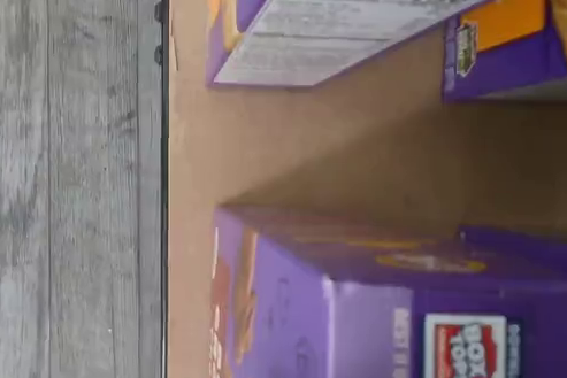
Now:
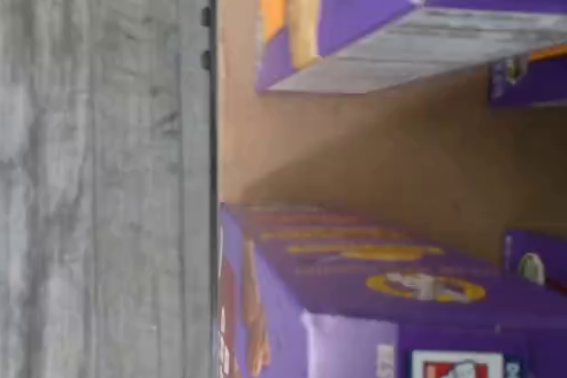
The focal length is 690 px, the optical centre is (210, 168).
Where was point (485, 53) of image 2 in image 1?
[401, 24]
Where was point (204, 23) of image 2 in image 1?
[157, 18]
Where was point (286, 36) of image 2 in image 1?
[220, 18]
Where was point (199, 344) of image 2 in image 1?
[156, 348]
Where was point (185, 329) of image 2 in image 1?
[142, 333]
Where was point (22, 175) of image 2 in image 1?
out of view
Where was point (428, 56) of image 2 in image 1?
[346, 30]
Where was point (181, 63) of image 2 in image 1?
[139, 62]
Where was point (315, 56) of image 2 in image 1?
[237, 33]
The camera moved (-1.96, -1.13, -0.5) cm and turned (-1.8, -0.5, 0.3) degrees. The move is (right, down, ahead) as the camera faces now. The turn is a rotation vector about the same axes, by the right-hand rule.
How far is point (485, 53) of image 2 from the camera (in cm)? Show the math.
In image 1: (401, 24)
Lens distortion: small
Corrected for the turn = (401, 24) rotated by (1.8, 0.5, -0.3) degrees = (408, 0)
Shift in x = 408 − 485 = -77 px
Pixels from centre = 408 − 210 = 198 px
Depth = (focal length × move right − pixels from centre × move ahead) / shift = (690 × (-1.96) − 198 × (-0.5)) / (-77) = (-1352.4 − (-99)) / (-77) = -1253.4 / (-77) = 16.3 cm
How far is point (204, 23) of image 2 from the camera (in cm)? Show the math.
In image 1: (157, 18)
Lens distortion: small
Corrected for the turn = (157, 18) rotated by (1.8, 0.5, -0.3) degrees = (162, -4)
Shift in x = 162 − 204 = -42 px
Pixels from centre = 162 − 210 = -48 px
Depth = (focal length × move right − pixels from centre × move ahead) / shift = (690 × (-1.96) − (-48) × (-0.5)) / (-42) = (-1352.4 − 24) / (-42) = -1376.4 / (-42) = 32.8 cm
